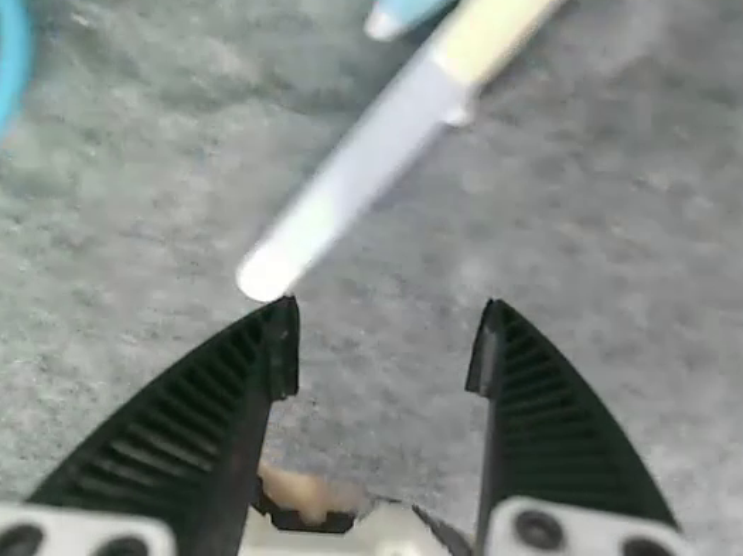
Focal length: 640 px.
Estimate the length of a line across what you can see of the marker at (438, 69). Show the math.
Physical size ≈ 1.4 cm
Edges: (419, 51), (473, 100)
Size in the image = √((473 − 419)² + (100 − 51)²) = 73 px
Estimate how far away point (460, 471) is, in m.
0.20
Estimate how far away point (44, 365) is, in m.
0.19
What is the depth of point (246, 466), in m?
0.10
